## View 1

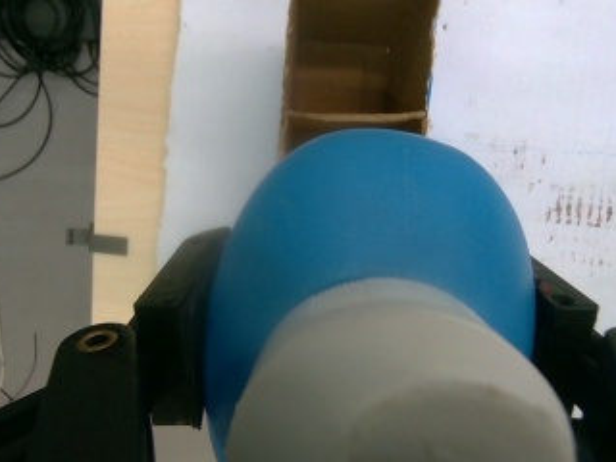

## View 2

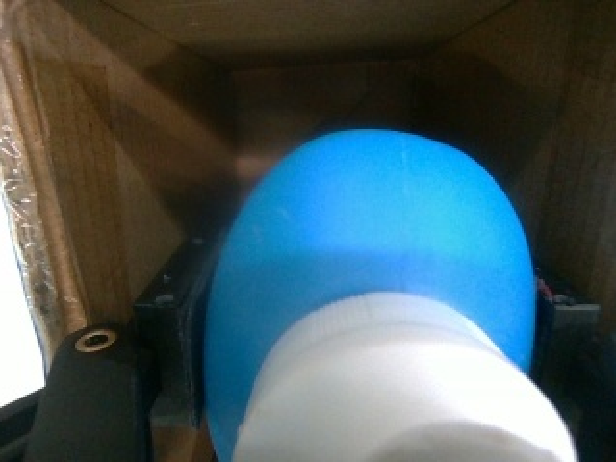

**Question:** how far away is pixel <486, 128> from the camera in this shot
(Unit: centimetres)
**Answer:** 10.6

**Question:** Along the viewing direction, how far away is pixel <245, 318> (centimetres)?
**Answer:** 7.2

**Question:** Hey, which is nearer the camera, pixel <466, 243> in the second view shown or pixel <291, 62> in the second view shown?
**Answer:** pixel <466, 243> in the second view shown

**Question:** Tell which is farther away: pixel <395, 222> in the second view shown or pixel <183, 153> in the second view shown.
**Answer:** pixel <183, 153> in the second view shown

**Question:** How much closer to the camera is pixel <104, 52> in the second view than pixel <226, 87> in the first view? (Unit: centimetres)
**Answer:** 37.9

